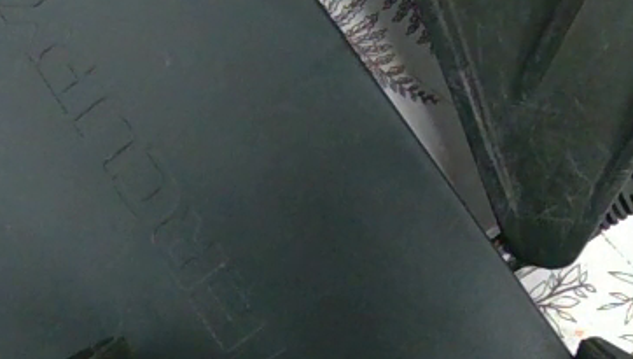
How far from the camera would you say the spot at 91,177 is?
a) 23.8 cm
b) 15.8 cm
b
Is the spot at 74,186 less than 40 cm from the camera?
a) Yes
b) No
a
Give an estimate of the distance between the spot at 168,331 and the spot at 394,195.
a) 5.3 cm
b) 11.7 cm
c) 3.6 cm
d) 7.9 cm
a
